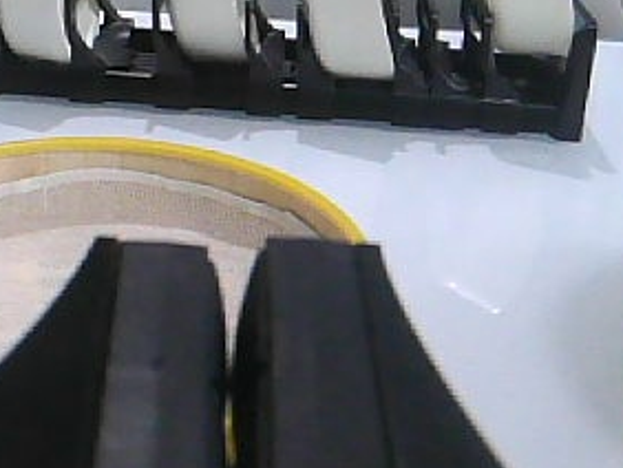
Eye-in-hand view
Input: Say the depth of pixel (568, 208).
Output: 24.5 inches
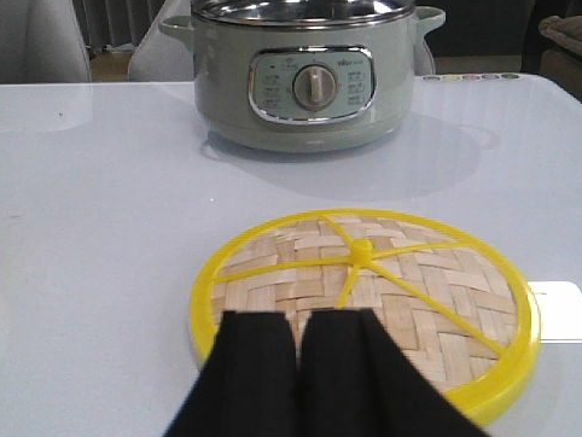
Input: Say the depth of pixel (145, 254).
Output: 18.2 inches
